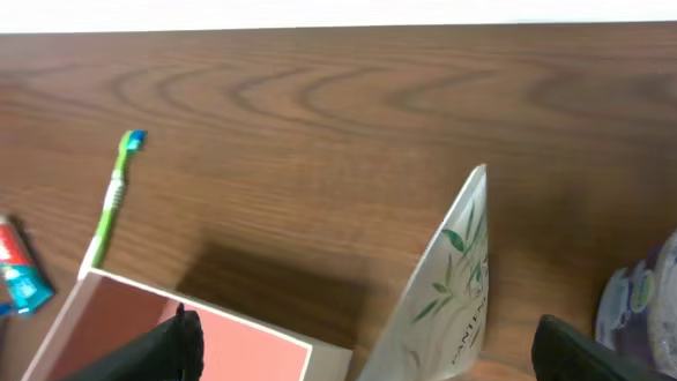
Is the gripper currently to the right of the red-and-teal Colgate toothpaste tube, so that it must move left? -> Yes
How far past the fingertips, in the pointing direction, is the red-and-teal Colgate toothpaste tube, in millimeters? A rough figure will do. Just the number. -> 236
